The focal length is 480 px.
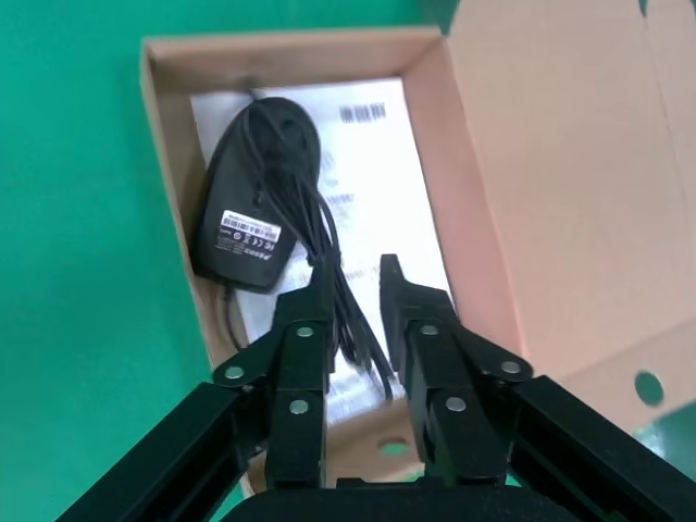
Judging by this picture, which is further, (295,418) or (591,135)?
(591,135)

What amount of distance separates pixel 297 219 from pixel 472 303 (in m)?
0.13

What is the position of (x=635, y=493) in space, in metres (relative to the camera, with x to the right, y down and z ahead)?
(0.043, 0.035, 0.071)

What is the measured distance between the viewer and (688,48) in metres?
0.39

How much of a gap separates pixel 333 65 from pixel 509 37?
0.12 metres

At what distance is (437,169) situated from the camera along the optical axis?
308 millimetres

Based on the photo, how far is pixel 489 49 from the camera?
297mm

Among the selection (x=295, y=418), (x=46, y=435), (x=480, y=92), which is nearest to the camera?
(x=295, y=418)

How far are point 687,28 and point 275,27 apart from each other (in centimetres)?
34.0

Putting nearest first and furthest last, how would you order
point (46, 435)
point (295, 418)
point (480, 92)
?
point (295, 418) → point (46, 435) → point (480, 92)

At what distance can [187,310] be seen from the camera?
0.846 feet

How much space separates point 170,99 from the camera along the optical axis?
262 mm

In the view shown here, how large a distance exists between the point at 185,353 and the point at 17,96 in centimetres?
15.6

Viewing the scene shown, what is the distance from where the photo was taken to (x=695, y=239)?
362 millimetres

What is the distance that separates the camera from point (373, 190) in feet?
1.02

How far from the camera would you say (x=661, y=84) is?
0.37 m

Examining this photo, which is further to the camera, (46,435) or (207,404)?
(46,435)

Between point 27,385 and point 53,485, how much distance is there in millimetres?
50

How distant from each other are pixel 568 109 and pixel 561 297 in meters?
0.12

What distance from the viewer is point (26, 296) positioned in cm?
22.4

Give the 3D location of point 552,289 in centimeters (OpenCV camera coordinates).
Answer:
(12.8, 1.8, 30.0)

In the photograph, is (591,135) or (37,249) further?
(591,135)

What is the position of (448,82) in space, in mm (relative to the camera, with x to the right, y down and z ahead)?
(60, -108, 289)
